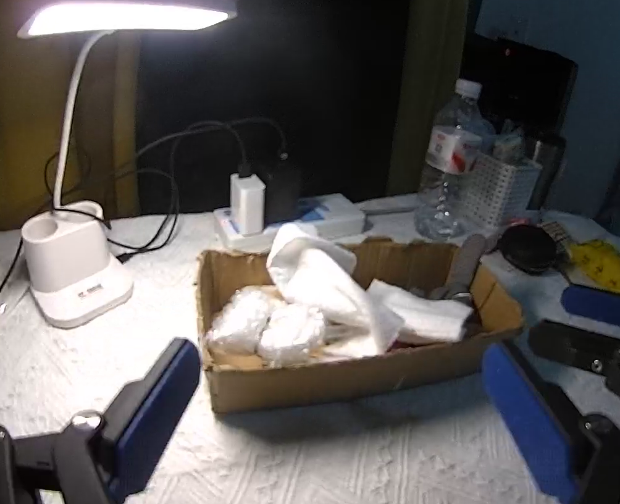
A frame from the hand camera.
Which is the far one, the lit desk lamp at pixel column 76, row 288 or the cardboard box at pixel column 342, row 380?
The lit desk lamp is farther.

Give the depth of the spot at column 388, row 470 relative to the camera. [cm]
Depth: 23.4 cm.

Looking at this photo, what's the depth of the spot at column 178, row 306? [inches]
The spot at column 178, row 306 sits about 13.8 in away.

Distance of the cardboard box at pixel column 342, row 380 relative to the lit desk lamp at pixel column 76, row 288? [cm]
I'd say 26.9 cm.

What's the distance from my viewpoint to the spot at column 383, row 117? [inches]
42.5 in or so.

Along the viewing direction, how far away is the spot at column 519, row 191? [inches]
Looks like 21.1 in.

